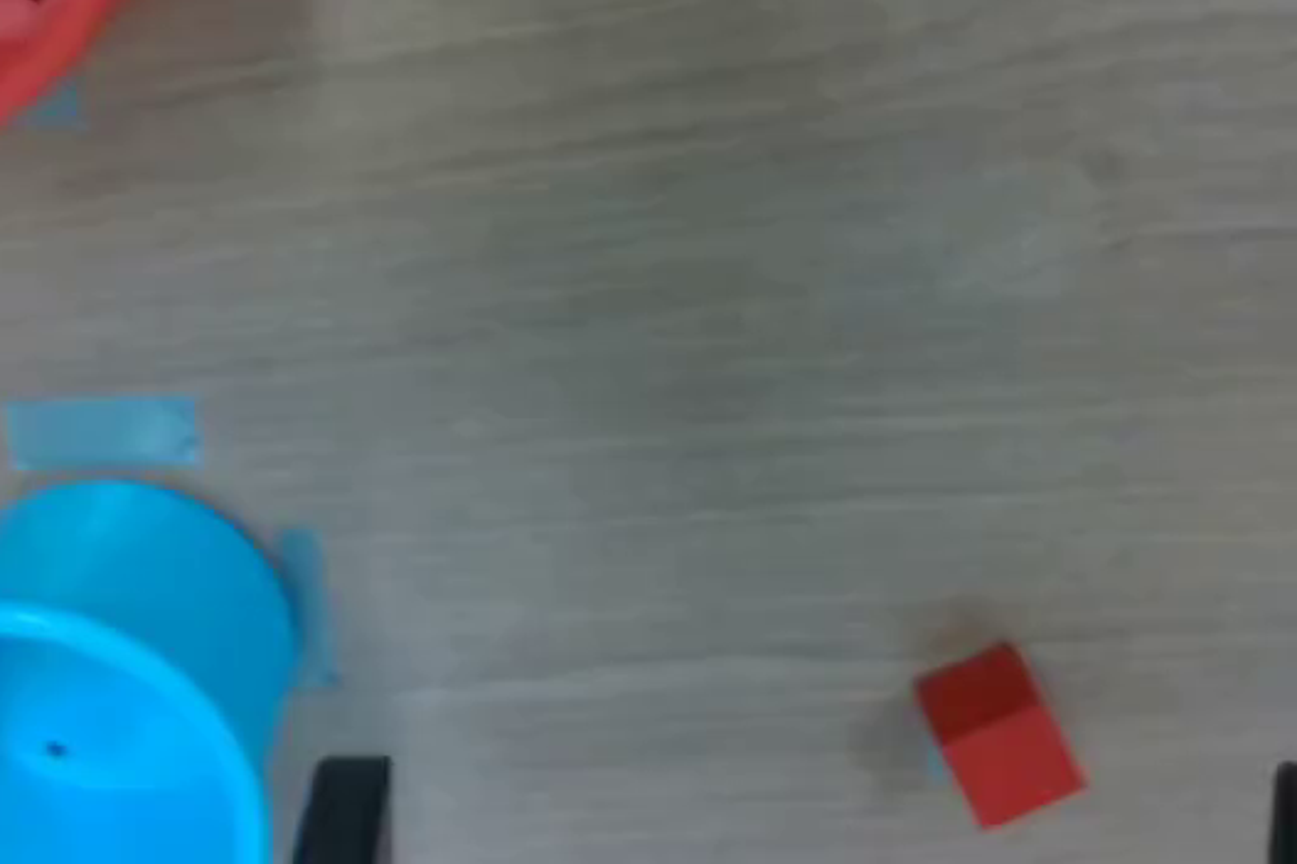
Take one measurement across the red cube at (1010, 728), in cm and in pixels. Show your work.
Actual size ≈ 2.5 cm
Edge pixels: (945, 760), (1047, 711)
Size in pixels = sqrt((1047 - 945)^2 + (760 - 711)^2) = 113 px
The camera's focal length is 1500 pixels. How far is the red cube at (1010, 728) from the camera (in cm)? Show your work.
Distance = focal length * actual size / size in pixels = 1500 * 2.5 / 113 = 33.2 cm
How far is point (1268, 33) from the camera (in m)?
0.308
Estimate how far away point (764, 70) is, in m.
0.314
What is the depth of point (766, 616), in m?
0.355
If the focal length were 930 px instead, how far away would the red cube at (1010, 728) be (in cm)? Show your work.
Distance = focal length * actual size / size in pixels = 930 * 2.5 / 113 = 20.6 cm
